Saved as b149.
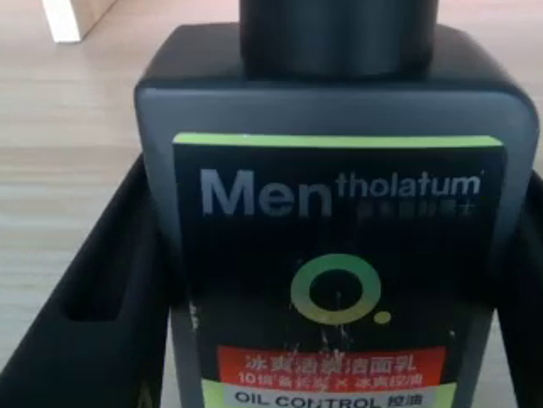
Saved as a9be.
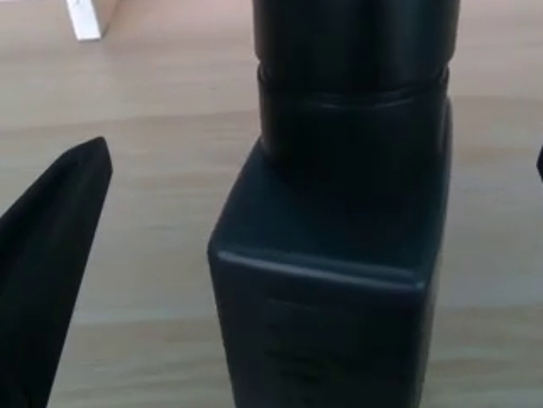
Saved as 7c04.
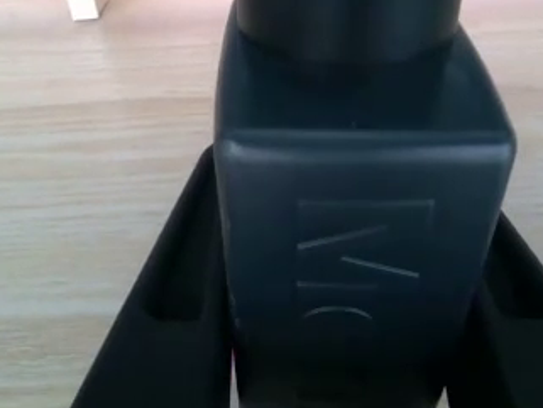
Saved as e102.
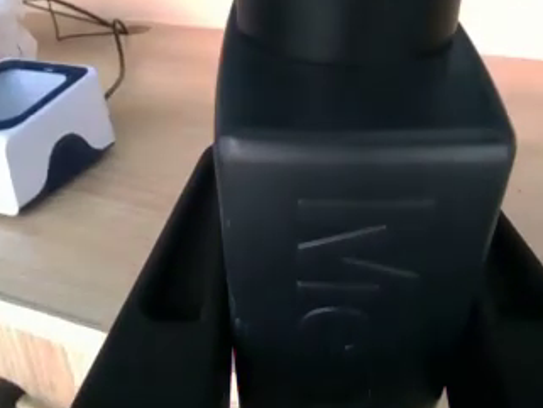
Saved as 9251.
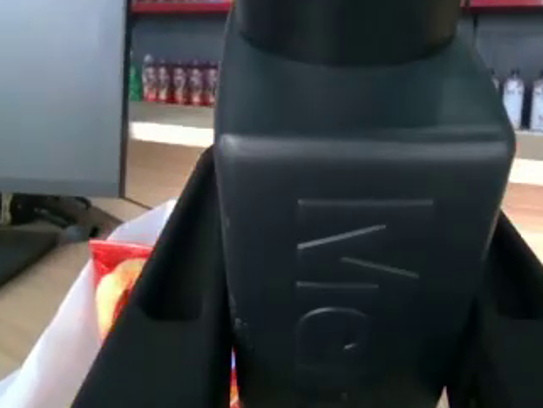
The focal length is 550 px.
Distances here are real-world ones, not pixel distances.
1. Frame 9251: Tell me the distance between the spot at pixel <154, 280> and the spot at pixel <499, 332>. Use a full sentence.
Measured in 3D, the distance from the spot at pixel <154, 280> to the spot at pixel <499, 332> is 5.1 centimetres.
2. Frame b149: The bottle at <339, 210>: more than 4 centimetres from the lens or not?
Yes.
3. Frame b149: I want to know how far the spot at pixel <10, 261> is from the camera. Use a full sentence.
The spot at pixel <10, 261> lies at roughly 19.5 centimetres from the camera.
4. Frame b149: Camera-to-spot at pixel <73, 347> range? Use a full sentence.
The camera is separated from the spot at pixel <73, 347> by 7.6 centimetres.
